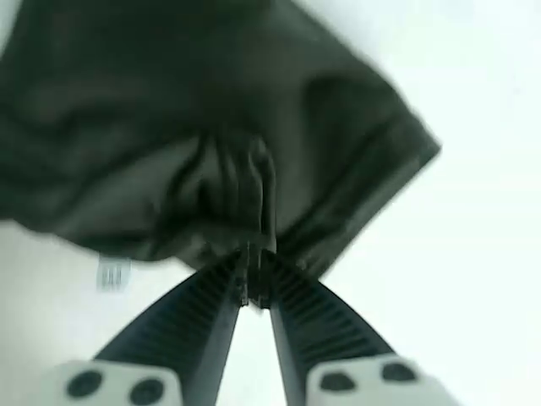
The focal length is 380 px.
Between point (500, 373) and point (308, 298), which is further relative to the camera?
point (500, 373)

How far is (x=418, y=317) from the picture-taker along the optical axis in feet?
0.784

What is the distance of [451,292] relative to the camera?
23.5cm

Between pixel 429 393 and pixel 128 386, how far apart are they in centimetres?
5.6

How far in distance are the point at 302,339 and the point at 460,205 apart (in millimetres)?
164

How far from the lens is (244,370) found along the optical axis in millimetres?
240

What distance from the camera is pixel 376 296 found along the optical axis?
0.761 feet

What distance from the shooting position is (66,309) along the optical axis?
21.9cm

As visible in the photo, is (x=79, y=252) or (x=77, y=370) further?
(x=79, y=252)

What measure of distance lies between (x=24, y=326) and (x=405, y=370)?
22.7cm

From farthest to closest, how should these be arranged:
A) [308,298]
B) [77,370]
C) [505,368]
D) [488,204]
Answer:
[505,368], [488,204], [308,298], [77,370]

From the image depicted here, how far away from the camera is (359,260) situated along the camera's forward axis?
22.4 cm

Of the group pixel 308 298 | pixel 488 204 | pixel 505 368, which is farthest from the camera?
pixel 505 368

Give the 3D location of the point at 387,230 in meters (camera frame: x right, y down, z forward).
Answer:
(0.062, 0.016, 0.219)

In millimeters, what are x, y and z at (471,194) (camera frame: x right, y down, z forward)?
(108, -5, 216)

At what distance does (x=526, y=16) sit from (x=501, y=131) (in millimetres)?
57

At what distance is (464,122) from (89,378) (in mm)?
201

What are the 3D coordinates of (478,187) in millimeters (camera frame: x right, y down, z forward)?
(112, -9, 215)

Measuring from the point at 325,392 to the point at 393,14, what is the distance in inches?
6.82

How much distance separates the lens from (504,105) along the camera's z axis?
0.658 feet

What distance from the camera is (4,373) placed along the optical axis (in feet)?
0.749

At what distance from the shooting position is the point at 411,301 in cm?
23.5

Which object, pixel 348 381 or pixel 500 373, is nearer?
pixel 348 381
